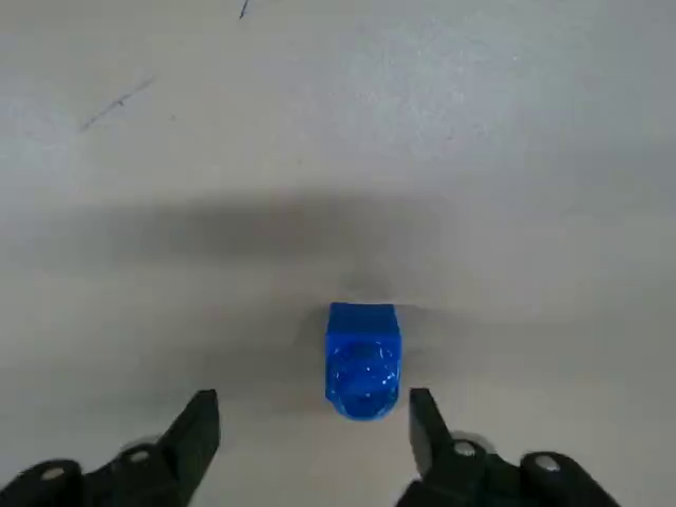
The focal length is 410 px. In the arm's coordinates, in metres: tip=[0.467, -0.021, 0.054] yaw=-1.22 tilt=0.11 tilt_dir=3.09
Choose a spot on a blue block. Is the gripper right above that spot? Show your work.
Blue block: pixel (361, 360)
Going straight down, the gripper lands at: (318, 388)
Offset right in the picture ~ 0.018 m
Offset up in the picture ~ 0.014 m
Picture right, in the arm's axes = (cos(yaw), sin(yaw)) = (cos(-1.22), sin(-1.22)) = (0.344, -0.939)
Picture up, in the arm's axes = (-sin(yaw), cos(yaw)) = (0.939, 0.344)
Move = offset right * picture right + offset up * picture up = 0.018 * (0.344, -0.939) + 0.014 * (0.939, 0.344) = (0.019, -0.012) m
New position = tip + move = (0.467, -0.021) + (0.019, -0.012) = (0.486, -0.033) m
Length of the move = sqrt(0.019**2 + (-0.012)**2) = 0.022 m
Lined up (within 0.02 m)? 0.022 >= 0.02, so no
